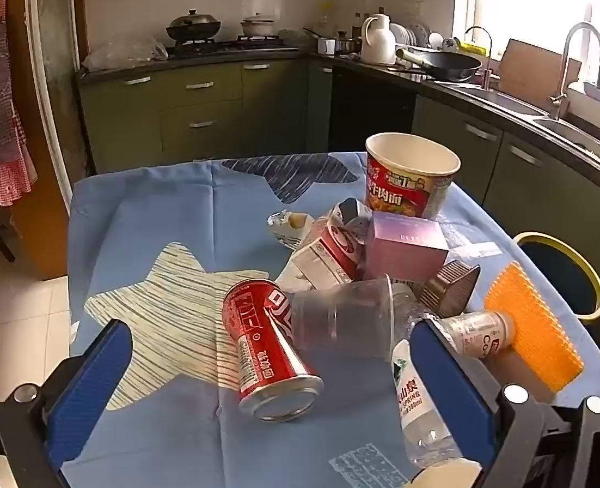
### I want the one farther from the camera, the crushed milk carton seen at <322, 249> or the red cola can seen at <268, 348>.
the crushed milk carton

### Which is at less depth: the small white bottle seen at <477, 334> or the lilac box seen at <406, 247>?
the small white bottle

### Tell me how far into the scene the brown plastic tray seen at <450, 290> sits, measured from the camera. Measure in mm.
283 mm

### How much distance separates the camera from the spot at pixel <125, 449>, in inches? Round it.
8 in

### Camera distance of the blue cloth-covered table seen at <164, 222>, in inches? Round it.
17 in

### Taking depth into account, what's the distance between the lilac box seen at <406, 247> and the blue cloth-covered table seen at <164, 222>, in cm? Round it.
32 cm

